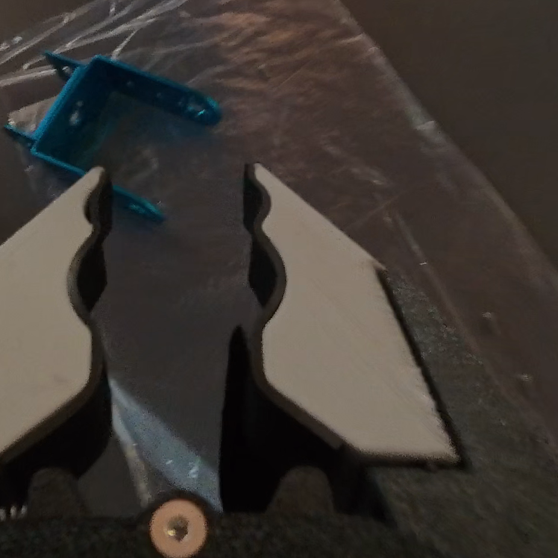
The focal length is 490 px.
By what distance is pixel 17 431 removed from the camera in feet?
0.205

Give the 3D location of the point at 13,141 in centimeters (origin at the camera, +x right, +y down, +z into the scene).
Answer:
(-13.6, -7.0, 21.7)

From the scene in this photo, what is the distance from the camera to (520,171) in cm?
21.8

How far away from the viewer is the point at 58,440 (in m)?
0.066

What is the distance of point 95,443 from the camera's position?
0.074 meters

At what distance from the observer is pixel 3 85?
22.5 centimetres

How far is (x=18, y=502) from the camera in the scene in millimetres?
64

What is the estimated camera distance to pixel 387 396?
0.077m

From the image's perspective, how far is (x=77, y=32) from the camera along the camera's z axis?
0.766 feet

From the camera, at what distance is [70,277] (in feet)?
0.281

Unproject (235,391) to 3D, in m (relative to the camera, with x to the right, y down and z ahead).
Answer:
(-0.020, 0.041, 0.192)

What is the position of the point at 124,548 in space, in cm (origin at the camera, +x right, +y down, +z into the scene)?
(-1.7, 2.7, 5.1)
